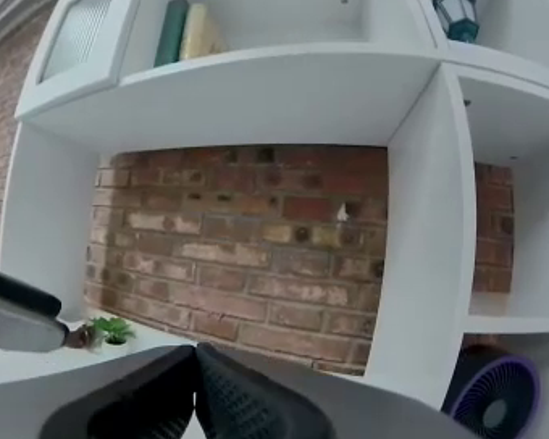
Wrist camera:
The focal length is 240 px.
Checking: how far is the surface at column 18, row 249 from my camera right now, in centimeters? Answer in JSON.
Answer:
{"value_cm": 33}
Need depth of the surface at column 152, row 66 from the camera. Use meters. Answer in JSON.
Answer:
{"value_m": 0.36}
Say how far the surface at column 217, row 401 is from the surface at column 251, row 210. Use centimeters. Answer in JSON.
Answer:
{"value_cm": 50}
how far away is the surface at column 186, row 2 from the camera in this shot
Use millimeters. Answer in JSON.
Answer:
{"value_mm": 387}
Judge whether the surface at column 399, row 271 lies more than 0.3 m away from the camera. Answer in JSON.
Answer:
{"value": true}
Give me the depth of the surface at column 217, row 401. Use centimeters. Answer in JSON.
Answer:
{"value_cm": 8}
